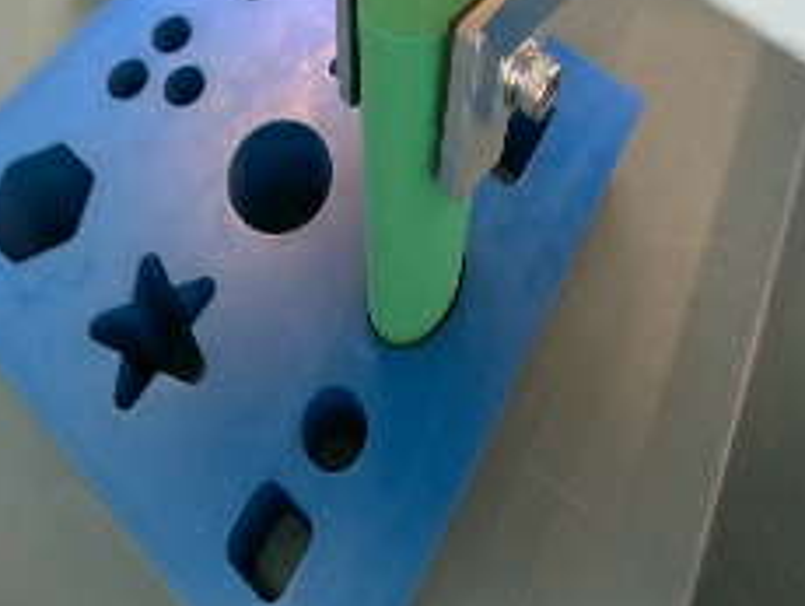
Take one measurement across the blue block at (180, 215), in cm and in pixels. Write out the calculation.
Actual span ≈ 22.7 cm
Opposite edges: (6, 105), (494, 415)
Apparent span = √((494 − 6)² + (415 − 105)²) = 578 px
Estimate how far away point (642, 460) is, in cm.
23.4
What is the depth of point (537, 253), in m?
0.21
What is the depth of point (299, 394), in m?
0.19
